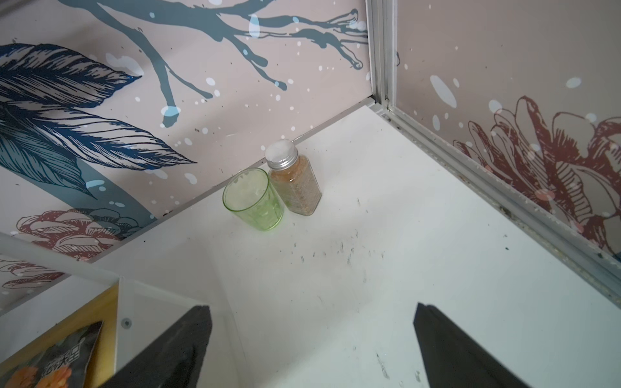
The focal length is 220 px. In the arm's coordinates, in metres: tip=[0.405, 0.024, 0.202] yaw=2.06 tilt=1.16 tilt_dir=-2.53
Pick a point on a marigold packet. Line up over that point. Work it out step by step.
Marigold packet: at (57, 368)
Where the gripper would land: (357, 356)
Error right in the image: about -0.216 m
Error up in the image: about -0.016 m
Image right, in the arm's axes = (cos(yaw), sin(yaw)) = (cos(2.06), sin(2.06)) = (-0.470, 0.883)
Image up, in the arm's axes = (-sin(yaw), cos(yaw)) = (-0.883, -0.470)
Move = error right * image right + error up * image up = -0.216 * (-0.470, 0.883) + (-0.016) * (-0.883, -0.470) = (0.116, -0.183) m
Target = tip + move = (0.405, 0.024) + (0.116, -0.183) = (0.521, -0.159) m
Length of the move = sqrt(0.116^2 + (-0.183)^2) = 0.217 m
Already lined up (within 0.02 m)? 0.217 >= 0.02, so no
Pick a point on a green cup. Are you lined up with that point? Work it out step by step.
Green cup: at (251, 210)
Where the gripper would land: (357, 356)
Error right in the image: about -0.120 m
Error up in the image: about 0.150 m
Image right, in the arm's axes = (cos(yaw), sin(yaw)) = (cos(2.06), sin(2.06)) = (-0.470, 0.883)
Image up, in the arm's axes = (-sin(yaw), cos(yaw)) = (-0.883, -0.470)
Move = error right * image right + error up * image up = -0.120 * (-0.470, 0.883) + 0.150 * (-0.883, -0.470) = (-0.076, -0.176) m
Target = tip + move = (0.405, 0.024) + (-0.076, -0.176) = (0.329, -0.152) m
Length of the move = sqrt((-0.076)^2 + (-0.176)^2) = 0.192 m
Lined up (within 0.02 m)? 0.192 >= 0.02, so no
